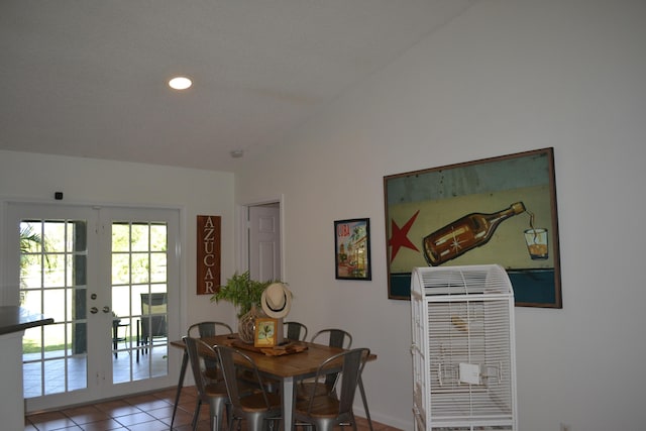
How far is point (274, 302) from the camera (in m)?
3.879
